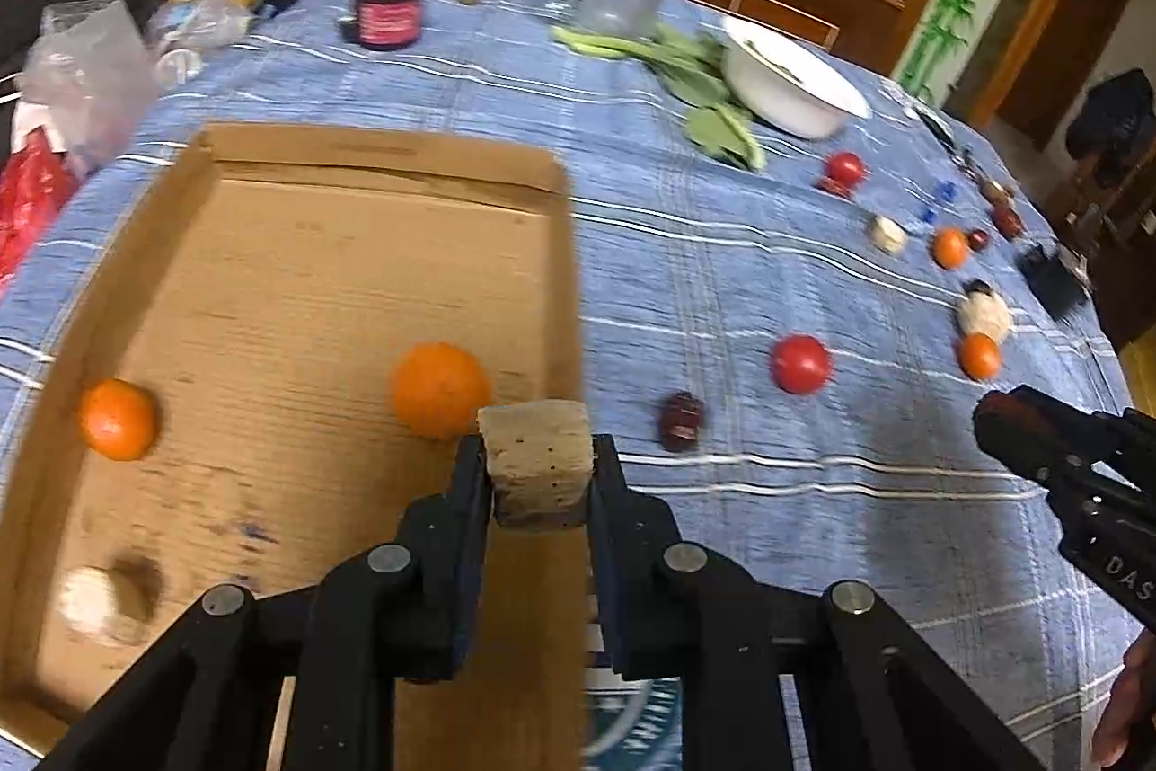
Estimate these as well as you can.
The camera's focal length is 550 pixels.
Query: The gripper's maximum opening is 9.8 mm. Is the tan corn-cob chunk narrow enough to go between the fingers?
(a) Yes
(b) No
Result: (b) No
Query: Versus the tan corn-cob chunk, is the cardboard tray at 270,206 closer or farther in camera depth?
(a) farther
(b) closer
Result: (a) farther
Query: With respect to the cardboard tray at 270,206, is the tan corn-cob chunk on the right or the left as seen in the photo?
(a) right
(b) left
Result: (a) right
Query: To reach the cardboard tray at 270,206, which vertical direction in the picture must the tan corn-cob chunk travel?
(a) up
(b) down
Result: (a) up
